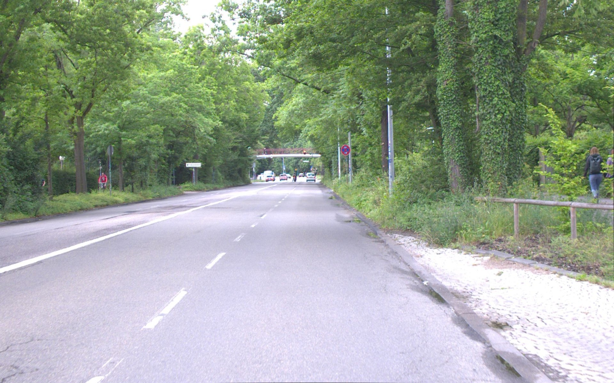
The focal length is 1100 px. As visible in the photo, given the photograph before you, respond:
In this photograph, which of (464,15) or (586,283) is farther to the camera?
(464,15)

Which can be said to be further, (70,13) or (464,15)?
(70,13)

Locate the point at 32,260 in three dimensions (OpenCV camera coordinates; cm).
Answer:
(-440, 117, 1769)

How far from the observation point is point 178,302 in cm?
1204

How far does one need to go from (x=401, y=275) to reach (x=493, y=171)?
760 cm

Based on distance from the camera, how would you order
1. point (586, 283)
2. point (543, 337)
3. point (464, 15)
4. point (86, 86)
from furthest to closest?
point (86, 86), point (464, 15), point (586, 283), point (543, 337)

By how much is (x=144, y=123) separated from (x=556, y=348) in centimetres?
6228

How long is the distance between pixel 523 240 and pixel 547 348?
8377 millimetres

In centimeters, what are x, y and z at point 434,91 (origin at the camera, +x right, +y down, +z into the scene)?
(271, -201, 2291)

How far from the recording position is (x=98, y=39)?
46.3 meters

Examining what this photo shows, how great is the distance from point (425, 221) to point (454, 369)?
1390cm

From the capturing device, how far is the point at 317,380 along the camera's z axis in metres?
7.68

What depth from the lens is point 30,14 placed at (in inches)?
1637

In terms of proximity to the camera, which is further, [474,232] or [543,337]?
[474,232]

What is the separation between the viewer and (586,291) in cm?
1218

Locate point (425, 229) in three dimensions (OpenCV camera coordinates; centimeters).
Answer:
(244, 83, 2211)

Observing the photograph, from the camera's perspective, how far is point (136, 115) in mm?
68231

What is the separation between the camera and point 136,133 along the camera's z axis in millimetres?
68274

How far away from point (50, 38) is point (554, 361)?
4539cm

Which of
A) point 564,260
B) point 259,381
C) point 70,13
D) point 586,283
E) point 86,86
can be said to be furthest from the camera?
point 86,86

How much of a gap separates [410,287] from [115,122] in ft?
180

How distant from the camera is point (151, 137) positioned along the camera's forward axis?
246ft

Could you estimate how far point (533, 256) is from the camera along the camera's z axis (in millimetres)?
16076
